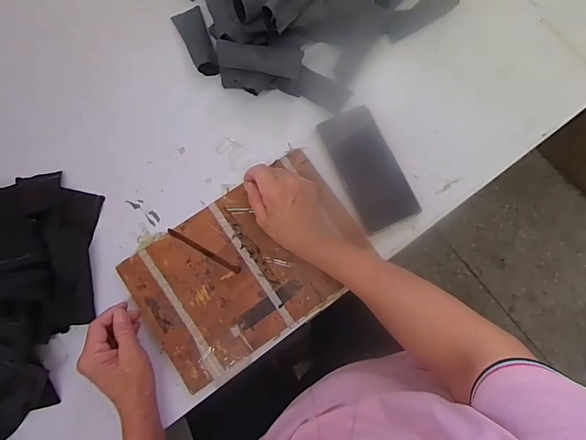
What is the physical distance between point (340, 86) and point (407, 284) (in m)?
0.29

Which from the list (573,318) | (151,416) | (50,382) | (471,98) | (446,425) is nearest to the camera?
(446,425)

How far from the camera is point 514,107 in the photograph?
21.54 inches

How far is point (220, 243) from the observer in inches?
19.32

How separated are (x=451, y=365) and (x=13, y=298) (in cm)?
45.5

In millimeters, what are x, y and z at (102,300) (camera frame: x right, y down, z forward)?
(-235, 100, 488)

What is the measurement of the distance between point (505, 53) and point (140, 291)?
591 mm

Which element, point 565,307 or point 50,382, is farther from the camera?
point 565,307

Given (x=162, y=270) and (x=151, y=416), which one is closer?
(x=151, y=416)

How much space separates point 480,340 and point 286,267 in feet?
0.76

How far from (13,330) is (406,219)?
0.47 meters

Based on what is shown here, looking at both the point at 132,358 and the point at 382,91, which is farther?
the point at 382,91

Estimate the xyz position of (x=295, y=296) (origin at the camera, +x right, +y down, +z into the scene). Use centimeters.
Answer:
(0.3, 9.3, 47.9)

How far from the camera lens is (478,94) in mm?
549

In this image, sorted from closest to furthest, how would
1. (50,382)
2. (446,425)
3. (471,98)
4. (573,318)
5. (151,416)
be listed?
(446,425), (151,416), (50,382), (471,98), (573,318)

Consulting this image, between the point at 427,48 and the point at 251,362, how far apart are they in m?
0.48

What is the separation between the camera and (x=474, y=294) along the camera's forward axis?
1270 millimetres

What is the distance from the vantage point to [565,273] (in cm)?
128.9

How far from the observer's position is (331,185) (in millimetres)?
514

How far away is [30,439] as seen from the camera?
466 mm

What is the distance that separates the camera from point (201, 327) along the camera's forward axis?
1.547 ft

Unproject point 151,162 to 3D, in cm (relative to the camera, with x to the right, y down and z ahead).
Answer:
(-19.4, -7.9, 54.4)

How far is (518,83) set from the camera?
1.815ft
